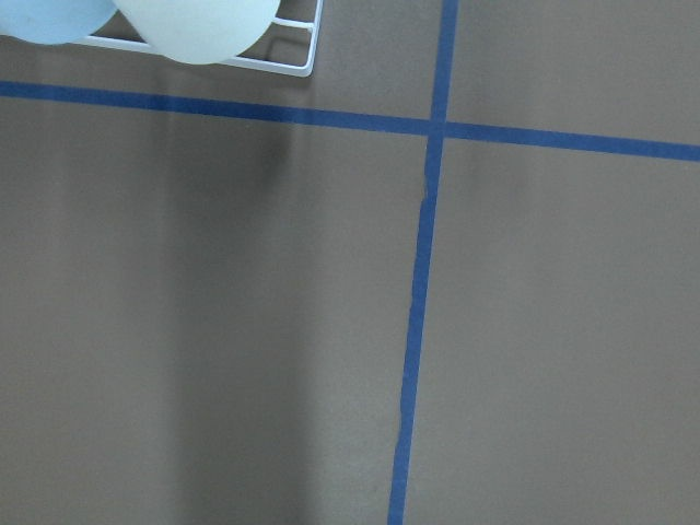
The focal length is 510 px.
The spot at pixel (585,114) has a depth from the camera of 31.5 cm.
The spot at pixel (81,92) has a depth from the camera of 32.1 cm.
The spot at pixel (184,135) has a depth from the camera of 32.1 cm.
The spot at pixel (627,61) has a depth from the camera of 31.4 cm.
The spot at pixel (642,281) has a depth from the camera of 31.9 cm.
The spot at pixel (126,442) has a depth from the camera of 33.0 cm.
